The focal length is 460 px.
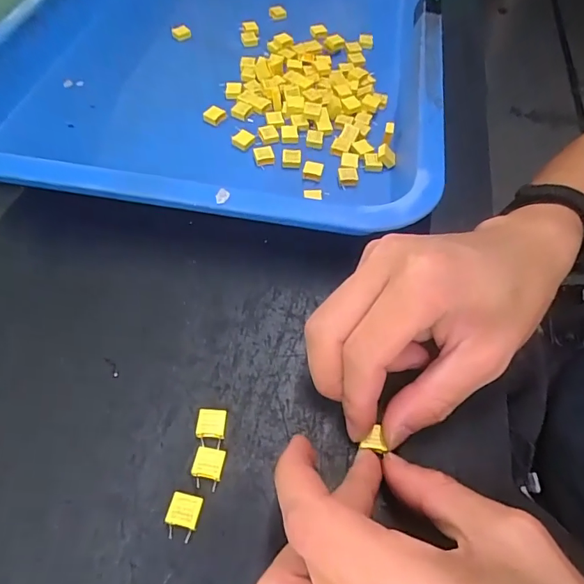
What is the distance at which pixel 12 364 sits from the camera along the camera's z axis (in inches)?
9.29

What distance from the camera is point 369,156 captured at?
1.061 feet

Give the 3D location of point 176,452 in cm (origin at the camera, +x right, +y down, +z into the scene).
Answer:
(-5.4, 7.5, 21.5)

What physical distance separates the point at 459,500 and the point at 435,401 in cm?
4.3

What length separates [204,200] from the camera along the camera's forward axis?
0.257 meters

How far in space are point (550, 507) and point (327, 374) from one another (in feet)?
0.932

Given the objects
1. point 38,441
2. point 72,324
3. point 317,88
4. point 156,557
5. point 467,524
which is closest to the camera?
point 467,524

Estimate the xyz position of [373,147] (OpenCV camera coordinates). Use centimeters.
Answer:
(5.9, -10.5, 33.3)

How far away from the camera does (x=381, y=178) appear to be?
1.045 feet

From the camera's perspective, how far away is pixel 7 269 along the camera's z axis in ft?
0.871

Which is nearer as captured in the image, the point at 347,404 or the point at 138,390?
the point at 347,404

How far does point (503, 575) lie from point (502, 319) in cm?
10.1

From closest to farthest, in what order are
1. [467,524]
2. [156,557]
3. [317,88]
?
[467,524] → [156,557] → [317,88]

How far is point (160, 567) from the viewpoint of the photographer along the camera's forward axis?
0.613 ft

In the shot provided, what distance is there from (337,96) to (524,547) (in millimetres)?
310

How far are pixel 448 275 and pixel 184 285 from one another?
151 millimetres

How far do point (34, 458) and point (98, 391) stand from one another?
3.9 centimetres

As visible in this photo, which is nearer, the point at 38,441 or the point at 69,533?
the point at 69,533

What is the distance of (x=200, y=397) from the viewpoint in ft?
0.755

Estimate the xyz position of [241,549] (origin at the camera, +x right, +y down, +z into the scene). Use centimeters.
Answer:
(-2.1, 10.8, 19.2)

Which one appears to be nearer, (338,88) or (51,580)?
(51,580)

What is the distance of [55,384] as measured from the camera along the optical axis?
0.757 feet

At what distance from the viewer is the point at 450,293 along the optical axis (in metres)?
0.190
